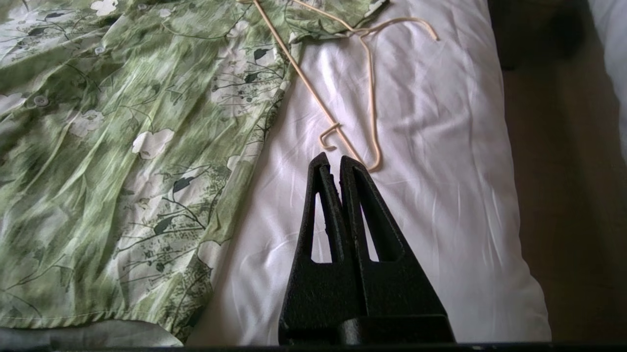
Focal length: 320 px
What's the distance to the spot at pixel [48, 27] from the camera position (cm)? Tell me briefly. Somewhere near 43.9 cm.
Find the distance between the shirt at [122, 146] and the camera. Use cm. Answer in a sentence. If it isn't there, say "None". It's about 34.0 cm away.
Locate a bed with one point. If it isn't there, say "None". [441, 171]
